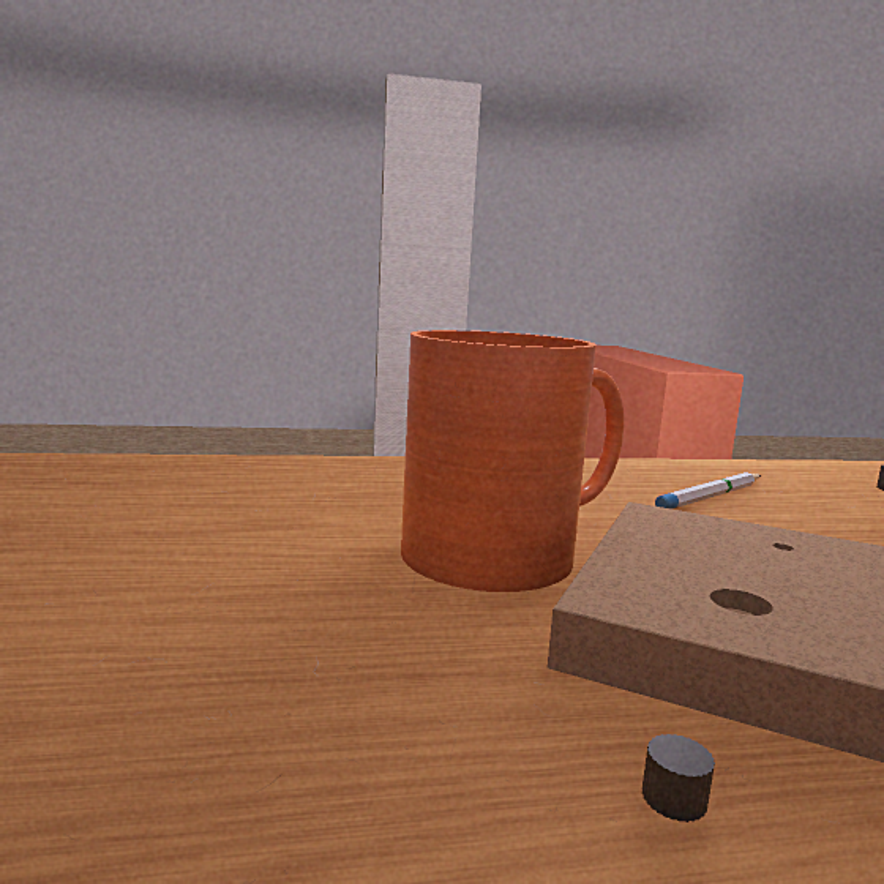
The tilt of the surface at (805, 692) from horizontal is 90°.
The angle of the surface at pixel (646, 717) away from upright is 90°.
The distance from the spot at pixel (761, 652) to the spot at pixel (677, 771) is 6.4 cm.
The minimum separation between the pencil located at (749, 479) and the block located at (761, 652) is 7.0 cm.
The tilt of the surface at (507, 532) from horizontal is 90°.
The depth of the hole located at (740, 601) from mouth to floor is 0.8 cm.
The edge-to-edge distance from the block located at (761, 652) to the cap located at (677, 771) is 3.9 cm.
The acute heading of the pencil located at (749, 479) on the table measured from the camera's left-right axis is 40°.
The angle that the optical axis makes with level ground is 13°.
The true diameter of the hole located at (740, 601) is 2.3 cm.
